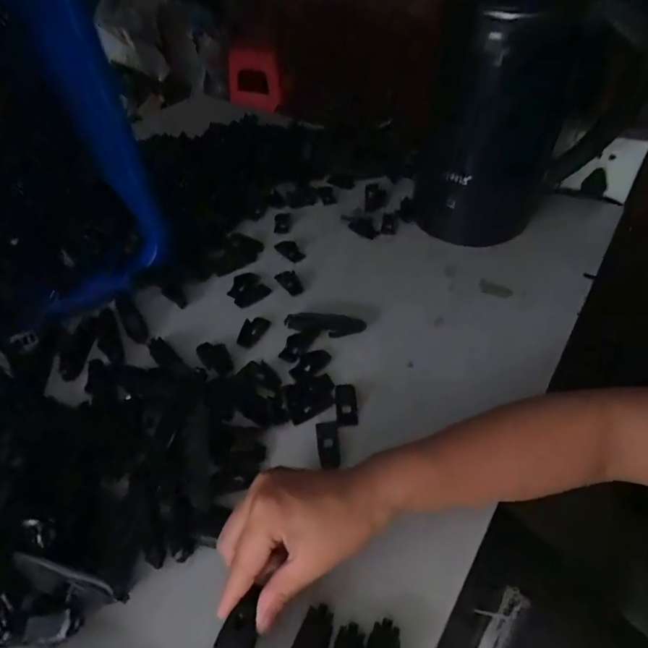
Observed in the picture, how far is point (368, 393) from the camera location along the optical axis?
0.429 m

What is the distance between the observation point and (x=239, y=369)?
448 millimetres

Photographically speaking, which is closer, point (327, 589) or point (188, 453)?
point (327, 589)

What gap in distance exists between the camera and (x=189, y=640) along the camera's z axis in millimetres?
298

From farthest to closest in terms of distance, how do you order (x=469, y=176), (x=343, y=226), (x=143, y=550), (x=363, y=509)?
(x=343, y=226) → (x=469, y=176) → (x=143, y=550) → (x=363, y=509)

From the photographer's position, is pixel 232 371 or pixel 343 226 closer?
pixel 232 371

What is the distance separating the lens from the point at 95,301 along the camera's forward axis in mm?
499

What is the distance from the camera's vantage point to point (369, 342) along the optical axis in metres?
0.469

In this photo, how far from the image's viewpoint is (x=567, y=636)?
1.235 ft

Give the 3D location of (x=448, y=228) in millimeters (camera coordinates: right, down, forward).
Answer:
(164, -126, 618)

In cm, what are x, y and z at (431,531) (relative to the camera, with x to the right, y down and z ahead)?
(7.7, 15.0, 33.6)

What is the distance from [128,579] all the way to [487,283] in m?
0.456

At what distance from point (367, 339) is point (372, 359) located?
0.98 inches

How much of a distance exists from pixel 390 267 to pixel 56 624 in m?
0.454

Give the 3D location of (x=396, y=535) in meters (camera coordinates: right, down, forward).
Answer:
(0.052, 0.153, 0.337)

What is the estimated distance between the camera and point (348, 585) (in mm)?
320

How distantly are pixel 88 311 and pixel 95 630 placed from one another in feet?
1.002

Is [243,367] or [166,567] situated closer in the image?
[166,567]

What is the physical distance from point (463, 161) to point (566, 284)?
0.185 meters

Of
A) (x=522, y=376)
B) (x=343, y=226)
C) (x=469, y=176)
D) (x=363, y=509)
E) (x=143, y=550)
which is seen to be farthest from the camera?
(x=343, y=226)

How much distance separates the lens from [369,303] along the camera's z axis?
51.2cm

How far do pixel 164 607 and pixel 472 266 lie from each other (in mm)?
456

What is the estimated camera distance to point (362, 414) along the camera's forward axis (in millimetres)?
414
